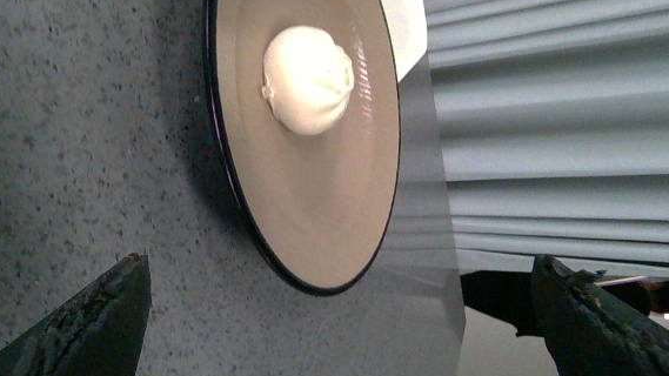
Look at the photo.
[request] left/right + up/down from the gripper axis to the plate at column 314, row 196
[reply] right 0.2 inches; down 3.4 inches
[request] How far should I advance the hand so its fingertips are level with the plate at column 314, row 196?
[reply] 6.2 inches
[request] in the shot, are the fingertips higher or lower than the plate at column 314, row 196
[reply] lower
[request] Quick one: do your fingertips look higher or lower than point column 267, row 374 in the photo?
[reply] higher
